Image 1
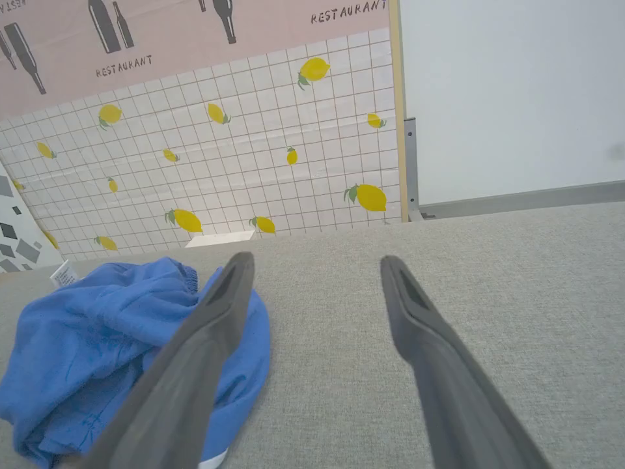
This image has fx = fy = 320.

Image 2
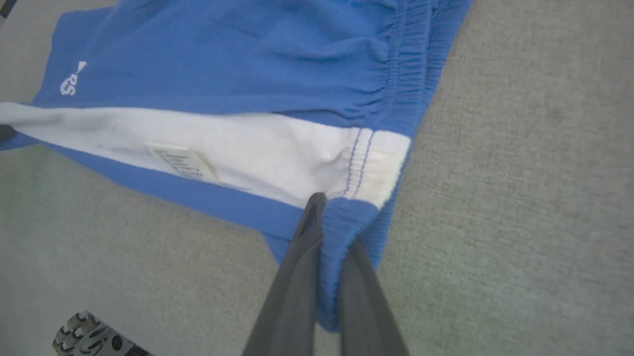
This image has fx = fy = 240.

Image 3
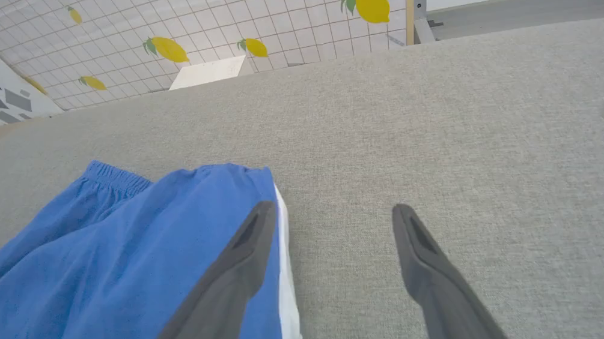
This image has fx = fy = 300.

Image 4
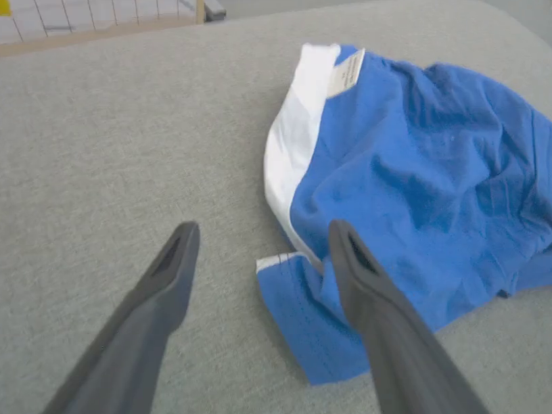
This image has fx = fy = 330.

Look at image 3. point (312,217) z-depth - 20.9 cm
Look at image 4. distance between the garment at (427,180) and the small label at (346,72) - 8.8 cm
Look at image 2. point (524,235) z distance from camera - 9.9 cm
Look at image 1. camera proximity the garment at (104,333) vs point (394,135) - the garment at (104,333)
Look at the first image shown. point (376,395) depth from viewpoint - 20.9 cm
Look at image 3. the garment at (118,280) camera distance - 19.5 cm
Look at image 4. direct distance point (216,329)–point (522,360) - 19.4 cm
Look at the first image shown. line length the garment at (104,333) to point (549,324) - 31.0 cm
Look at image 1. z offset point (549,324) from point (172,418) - 17.3 cm
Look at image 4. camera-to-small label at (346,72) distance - 21.7 cm
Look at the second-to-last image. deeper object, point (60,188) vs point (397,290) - point (60,188)
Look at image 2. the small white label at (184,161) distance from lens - 14.0 cm
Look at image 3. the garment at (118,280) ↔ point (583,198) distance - 29.3 cm
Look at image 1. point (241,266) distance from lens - 10.0 cm
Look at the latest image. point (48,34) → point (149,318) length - 82.1 cm
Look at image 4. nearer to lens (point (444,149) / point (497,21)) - point (444,149)
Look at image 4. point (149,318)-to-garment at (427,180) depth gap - 11.0 cm
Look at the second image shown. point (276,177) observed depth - 12.4 cm
